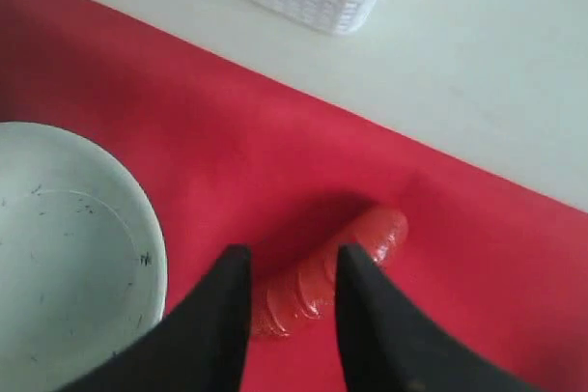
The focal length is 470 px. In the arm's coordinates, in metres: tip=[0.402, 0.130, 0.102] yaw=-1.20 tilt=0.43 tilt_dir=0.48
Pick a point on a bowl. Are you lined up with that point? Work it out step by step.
Bowl: at (53, 253)
Where the gripper would land: (301, 232)
Error right in the image: about -0.122 m
Error up in the image: about -0.012 m
Image right, in the arm's axes = (cos(yaw), sin(yaw)) = (cos(-1.20), sin(-1.20)) = (0.362, -0.932)
Image up, in the arm's axes = (-sin(yaw), cos(yaw)) = (0.932, 0.362)
Move = error right * image right + error up * image up = -0.122 * (0.362, -0.932) + (-0.012) * (0.932, 0.362) = (-0.055, 0.109) m
New position = tip + move = (0.402, 0.130) + (-0.055, 0.109) = (0.347, 0.239) m
Distance to move = sqrt((-0.055)^2 + 0.109^2) = 0.122 m
Lined up (within 0.02 m)? 0.122 >= 0.02, so no
